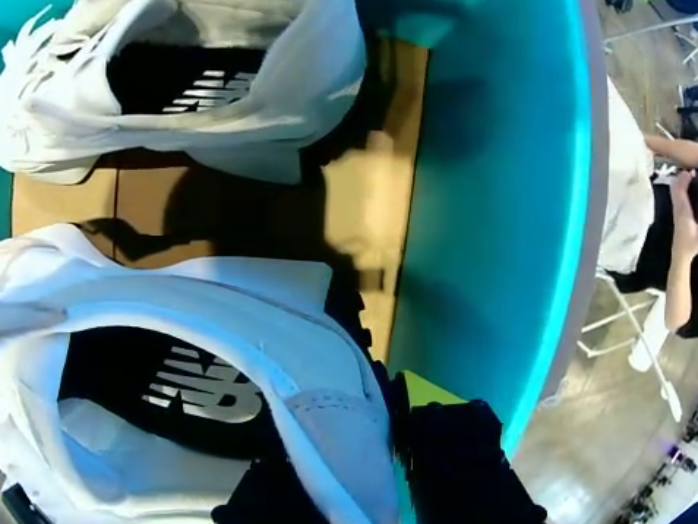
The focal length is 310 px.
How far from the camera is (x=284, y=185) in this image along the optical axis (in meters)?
0.190

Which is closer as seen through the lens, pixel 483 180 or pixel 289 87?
pixel 289 87

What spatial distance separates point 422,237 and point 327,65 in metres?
0.124

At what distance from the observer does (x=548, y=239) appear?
0.278ft

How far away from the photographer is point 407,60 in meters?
0.183

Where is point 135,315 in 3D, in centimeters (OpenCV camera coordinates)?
(-6.5, 1.6, 7.7)

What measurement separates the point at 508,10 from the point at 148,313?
0.185 meters

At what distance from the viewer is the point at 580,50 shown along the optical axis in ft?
0.209

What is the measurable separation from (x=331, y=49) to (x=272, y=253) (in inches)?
5.60

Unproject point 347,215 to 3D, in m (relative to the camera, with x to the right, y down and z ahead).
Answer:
(-0.001, -0.030, 0.201)

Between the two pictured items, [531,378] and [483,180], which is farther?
[483,180]

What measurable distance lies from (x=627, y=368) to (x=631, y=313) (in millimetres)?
1110

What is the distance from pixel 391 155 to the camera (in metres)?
0.197

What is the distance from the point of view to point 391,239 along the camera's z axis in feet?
0.685

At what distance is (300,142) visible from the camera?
0.136 m

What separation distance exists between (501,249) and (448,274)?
4.4 centimetres

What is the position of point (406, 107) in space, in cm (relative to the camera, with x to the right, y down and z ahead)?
(3.7, -10.6, 19.1)

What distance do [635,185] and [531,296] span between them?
0.504 m

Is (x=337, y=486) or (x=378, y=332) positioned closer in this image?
(x=337, y=486)

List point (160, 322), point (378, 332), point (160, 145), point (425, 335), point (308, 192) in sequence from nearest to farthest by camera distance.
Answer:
point (160, 322) < point (160, 145) < point (425, 335) < point (308, 192) < point (378, 332)

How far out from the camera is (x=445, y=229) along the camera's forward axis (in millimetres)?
157

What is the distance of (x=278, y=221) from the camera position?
0.195 metres

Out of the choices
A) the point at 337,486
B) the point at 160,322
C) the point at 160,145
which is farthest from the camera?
the point at 160,145
